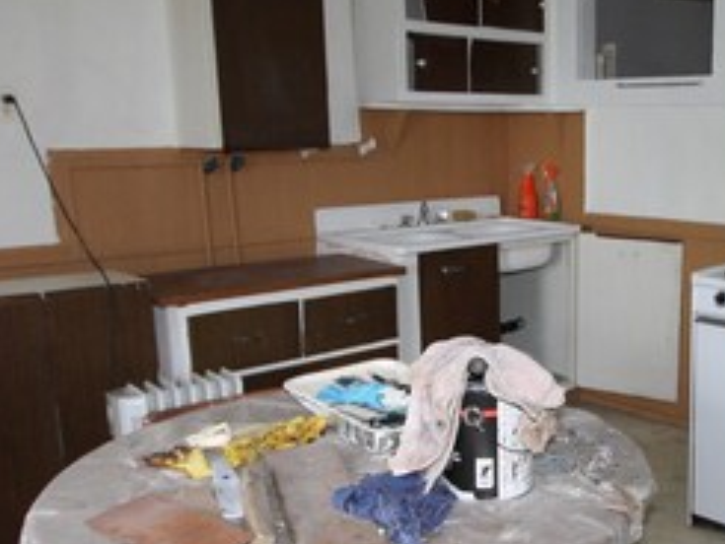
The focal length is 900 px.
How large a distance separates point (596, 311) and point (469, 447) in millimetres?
2851

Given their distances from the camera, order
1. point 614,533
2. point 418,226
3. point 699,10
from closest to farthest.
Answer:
point 614,533 → point 699,10 → point 418,226

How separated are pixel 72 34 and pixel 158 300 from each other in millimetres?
999

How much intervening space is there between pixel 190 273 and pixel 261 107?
69 centimetres

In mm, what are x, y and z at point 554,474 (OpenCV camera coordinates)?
(359, 379, 1625)

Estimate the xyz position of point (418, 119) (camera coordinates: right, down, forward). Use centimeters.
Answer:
(29, -72, 438)

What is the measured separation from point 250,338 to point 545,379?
75.4 inches

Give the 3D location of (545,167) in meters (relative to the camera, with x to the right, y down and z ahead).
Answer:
(0.95, -0.54, 4.56)

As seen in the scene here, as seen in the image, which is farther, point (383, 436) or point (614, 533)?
point (383, 436)

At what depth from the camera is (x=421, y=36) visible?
397cm

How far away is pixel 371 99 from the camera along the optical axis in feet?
13.2

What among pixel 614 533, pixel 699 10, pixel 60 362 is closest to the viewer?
pixel 614 533

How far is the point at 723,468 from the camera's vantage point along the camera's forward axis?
9.34 feet

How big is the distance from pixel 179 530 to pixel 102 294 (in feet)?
5.52

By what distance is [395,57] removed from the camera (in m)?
3.91

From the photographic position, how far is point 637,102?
3.93 metres

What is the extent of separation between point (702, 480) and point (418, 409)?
1788 mm

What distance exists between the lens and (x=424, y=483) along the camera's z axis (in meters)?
1.55

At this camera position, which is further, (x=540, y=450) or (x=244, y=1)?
(x=244, y=1)

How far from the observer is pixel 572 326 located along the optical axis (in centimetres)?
435

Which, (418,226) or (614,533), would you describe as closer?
(614,533)

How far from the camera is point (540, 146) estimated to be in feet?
15.0

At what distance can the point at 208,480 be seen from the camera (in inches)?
68.4
